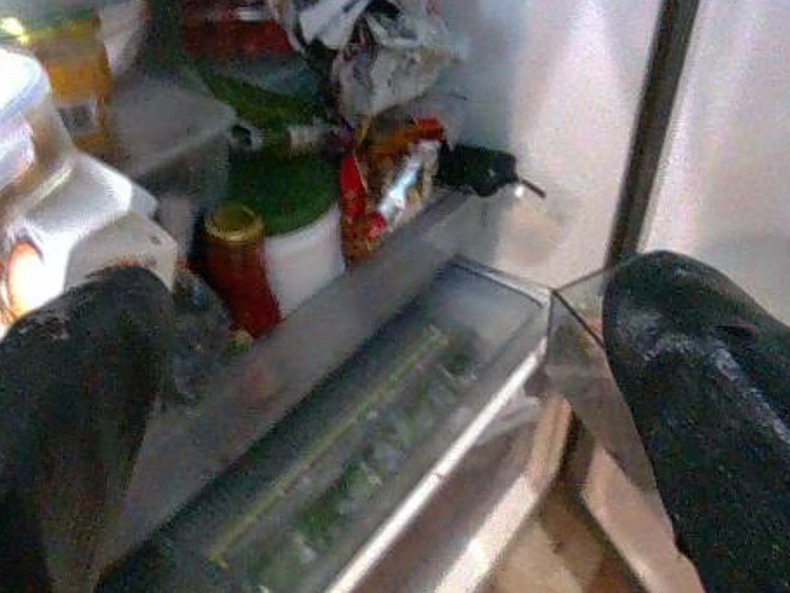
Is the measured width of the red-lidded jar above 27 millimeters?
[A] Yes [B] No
[A] Yes
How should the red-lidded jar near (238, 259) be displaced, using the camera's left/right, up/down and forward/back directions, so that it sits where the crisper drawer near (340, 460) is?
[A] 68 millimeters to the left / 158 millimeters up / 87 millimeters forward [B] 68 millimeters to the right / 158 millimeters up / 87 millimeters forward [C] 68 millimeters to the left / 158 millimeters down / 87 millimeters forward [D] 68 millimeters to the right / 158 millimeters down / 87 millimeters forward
[D] 68 millimeters to the right / 158 millimeters down / 87 millimeters forward
